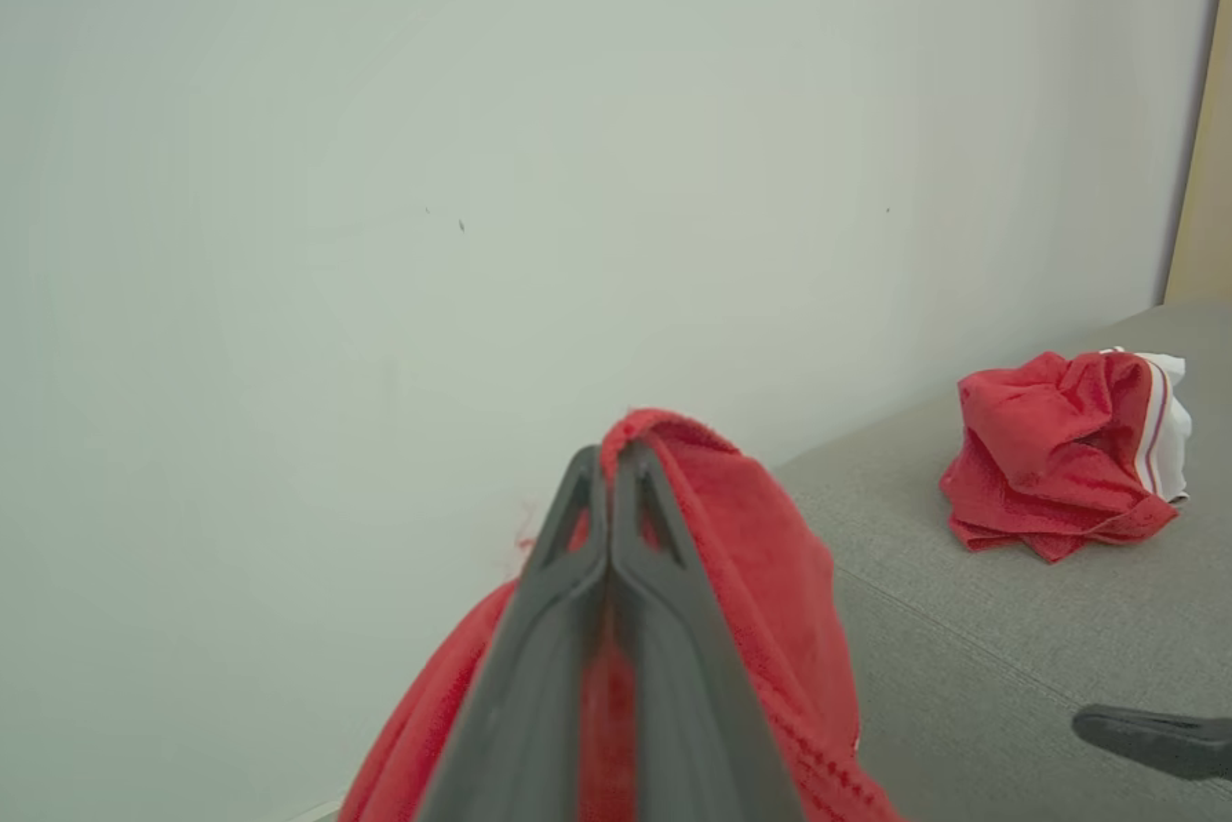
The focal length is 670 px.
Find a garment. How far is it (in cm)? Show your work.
Position in the image: (1064, 475)
Edge pixels: (1061, 358), (1070, 552)
Span in pixels = sqrt((1070 - 1061)^2 + (552 - 358)^2) = 194 px
Actual span: about 14.5 cm
Depth = focal length * actual span / span in pixels = 670 * 14.5 / 194 = 50.1 cm
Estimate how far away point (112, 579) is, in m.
0.498
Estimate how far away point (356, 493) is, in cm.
58.2
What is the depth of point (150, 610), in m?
0.518
